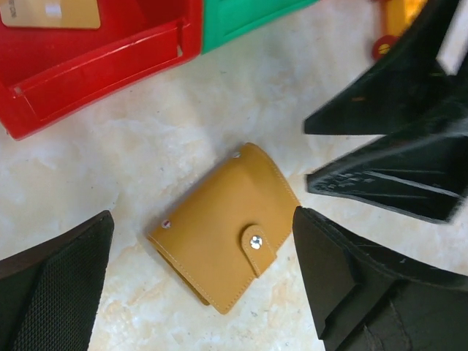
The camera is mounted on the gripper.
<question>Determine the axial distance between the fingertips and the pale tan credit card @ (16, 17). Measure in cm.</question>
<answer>10.3 centimeters forward.</answer>
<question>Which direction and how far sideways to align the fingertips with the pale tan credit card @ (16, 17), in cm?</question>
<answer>It's 11.0 centimeters left.</answer>
